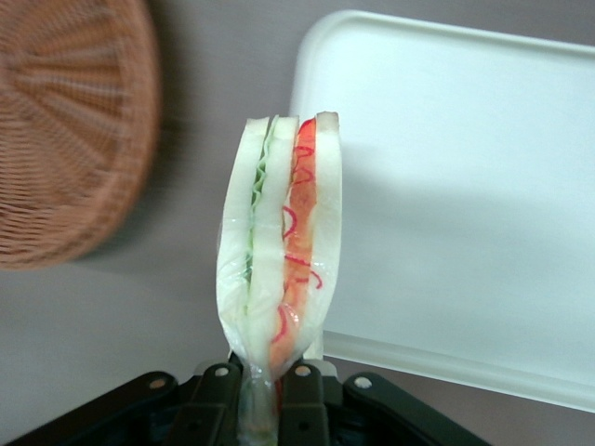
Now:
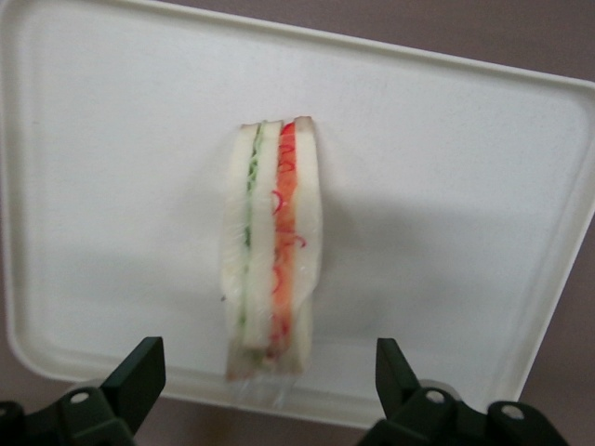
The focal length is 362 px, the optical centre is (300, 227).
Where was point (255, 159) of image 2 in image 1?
moved
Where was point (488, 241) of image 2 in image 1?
out of view
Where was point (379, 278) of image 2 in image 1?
out of view
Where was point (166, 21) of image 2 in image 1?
[450, 40]
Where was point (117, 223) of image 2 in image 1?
[368, 218]
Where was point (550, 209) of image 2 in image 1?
out of view
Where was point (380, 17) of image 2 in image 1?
out of view
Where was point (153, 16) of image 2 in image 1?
[438, 35]
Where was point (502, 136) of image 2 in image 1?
out of view
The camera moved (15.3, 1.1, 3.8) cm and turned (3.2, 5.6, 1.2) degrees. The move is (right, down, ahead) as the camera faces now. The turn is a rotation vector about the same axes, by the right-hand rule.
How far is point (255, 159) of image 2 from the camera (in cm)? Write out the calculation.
Match in image 1: it moved, so can't triangulate
Depth by eye ≈ 20.0 cm
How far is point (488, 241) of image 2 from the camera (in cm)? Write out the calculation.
Match in image 1: out of view, so can't triangulate
Depth by eye ≈ 24.6 cm
